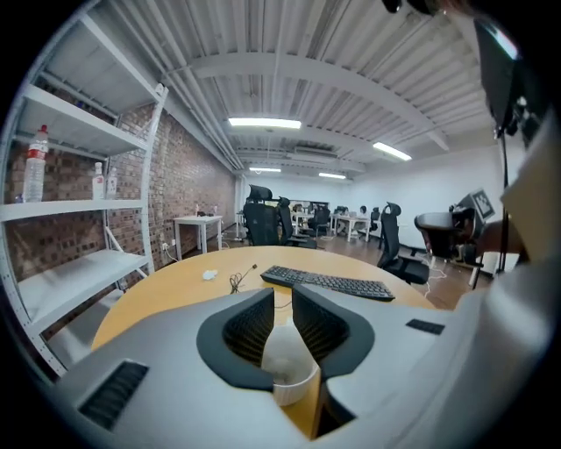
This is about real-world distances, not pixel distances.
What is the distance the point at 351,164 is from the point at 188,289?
205.26 inches

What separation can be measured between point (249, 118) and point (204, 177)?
1.65 m

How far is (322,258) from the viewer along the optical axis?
0.69 m

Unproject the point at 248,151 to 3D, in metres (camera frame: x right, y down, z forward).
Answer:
(-1.002, -2.250, 3.722)

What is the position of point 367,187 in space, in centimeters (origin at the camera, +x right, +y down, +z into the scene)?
(306.7, -130.7, 411.2)

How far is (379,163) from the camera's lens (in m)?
3.60

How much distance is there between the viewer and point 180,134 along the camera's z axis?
60.26 inches

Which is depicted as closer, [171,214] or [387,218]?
[387,218]

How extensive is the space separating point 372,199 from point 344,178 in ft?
4.30

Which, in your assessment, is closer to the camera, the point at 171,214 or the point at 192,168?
the point at 171,214

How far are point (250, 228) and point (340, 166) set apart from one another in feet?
13.88

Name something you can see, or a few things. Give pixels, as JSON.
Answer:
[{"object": "cup", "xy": [290, 373]}]

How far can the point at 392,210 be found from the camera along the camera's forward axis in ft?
3.81

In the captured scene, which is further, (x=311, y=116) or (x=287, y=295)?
(x=311, y=116)

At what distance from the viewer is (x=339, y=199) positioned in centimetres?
473.2

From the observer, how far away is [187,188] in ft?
6.54

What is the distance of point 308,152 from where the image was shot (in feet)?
11.05

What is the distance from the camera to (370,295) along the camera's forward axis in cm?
31.3
